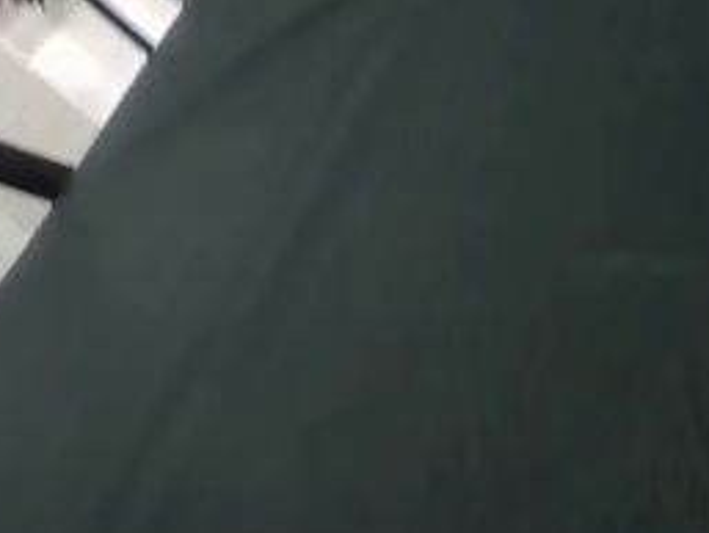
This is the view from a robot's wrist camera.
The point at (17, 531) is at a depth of 462 millimeters.
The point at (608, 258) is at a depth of 311 millimeters.
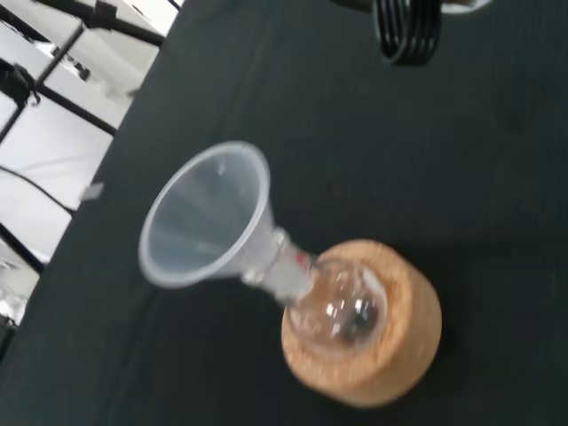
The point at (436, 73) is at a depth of 354 millimeters.
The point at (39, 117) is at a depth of 2334 millimeters.
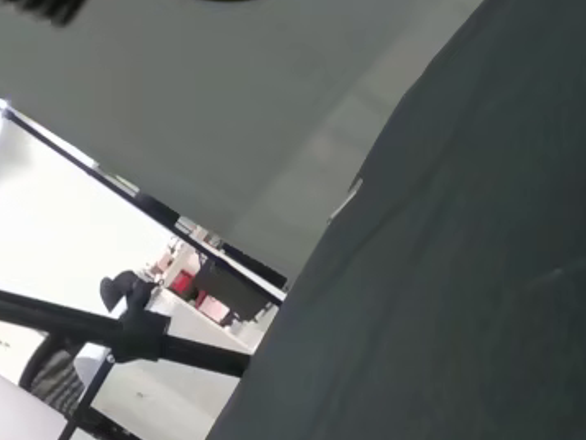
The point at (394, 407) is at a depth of 329 millimeters.
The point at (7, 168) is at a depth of 6580 millimeters.
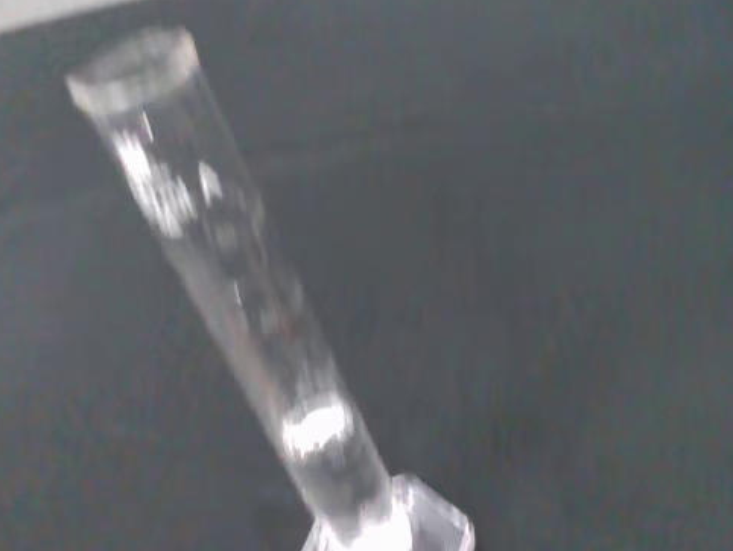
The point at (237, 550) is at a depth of 336 millimeters.
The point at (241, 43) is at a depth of 699 millimeters.
